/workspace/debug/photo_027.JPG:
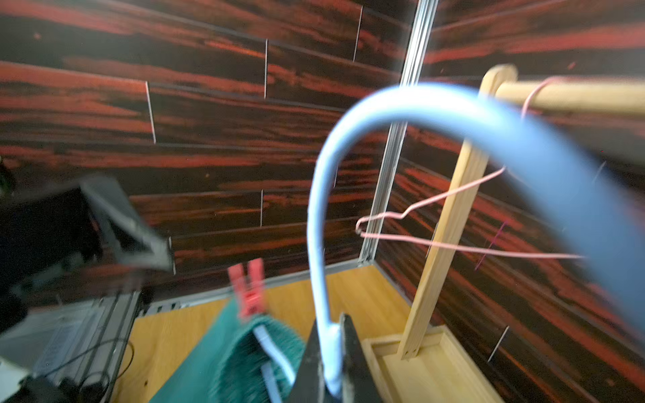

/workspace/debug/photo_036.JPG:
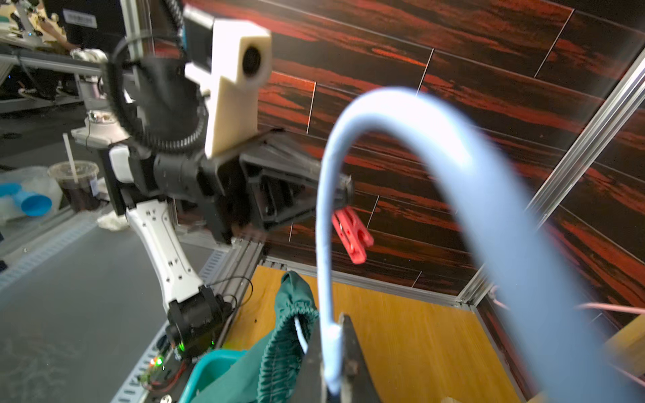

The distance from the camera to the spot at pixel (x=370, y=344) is 0.57 metres.
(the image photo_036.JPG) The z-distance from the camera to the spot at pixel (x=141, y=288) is 0.55 metres.
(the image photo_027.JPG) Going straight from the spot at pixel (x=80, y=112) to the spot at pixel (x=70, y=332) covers 0.44 metres.
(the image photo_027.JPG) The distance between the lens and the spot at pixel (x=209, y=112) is 0.51 metres.
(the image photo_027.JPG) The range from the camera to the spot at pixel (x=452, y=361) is 0.54 metres.
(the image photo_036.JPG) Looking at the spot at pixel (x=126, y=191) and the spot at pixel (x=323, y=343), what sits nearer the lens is the spot at pixel (x=323, y=343).
